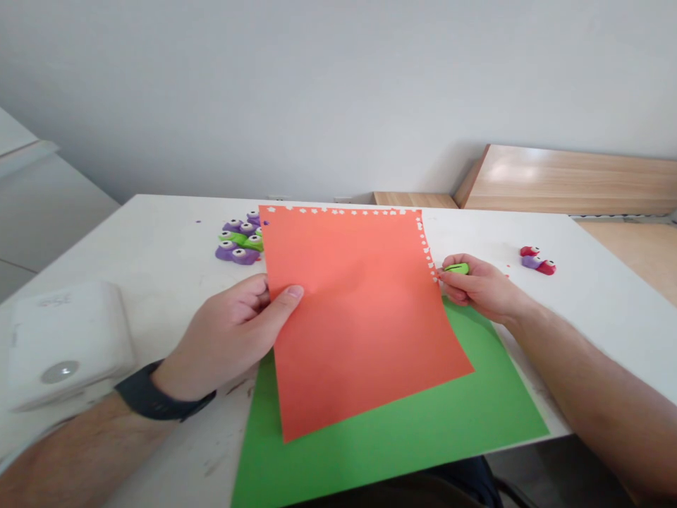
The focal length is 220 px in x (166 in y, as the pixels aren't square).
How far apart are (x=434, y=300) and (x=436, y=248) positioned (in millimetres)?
175

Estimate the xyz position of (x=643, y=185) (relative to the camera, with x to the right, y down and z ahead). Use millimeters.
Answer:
(1727, -519, 846)

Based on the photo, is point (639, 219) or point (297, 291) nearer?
point (297, 291)

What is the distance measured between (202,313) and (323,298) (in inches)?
3.99

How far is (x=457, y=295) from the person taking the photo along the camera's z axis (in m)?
0.27

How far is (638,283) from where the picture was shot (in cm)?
29.4

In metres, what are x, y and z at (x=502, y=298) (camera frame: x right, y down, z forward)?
(0.191, 0.070, 0.221)

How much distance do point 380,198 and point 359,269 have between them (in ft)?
2.71

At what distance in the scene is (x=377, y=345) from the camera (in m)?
0.25

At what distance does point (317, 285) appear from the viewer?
0.26 meters

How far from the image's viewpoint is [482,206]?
940 millimetres

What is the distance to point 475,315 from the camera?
0.940 feet

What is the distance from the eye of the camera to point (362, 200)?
104.2 cm

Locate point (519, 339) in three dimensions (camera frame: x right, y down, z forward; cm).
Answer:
(22.2, 14.2, 22.8)

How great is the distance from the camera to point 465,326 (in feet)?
0.91

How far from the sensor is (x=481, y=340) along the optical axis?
0.27 metres

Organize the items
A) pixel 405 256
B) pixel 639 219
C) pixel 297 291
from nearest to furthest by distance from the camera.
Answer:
1. pixel 297 291
2. pixel 405 256
3. pixel 639 219

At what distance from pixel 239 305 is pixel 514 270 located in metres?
0.43

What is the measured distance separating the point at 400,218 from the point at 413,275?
110 millimetres

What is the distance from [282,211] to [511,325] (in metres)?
0.33

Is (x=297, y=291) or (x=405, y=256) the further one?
(x=405, y=256)

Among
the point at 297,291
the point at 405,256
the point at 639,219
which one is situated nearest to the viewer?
the point at 297,291
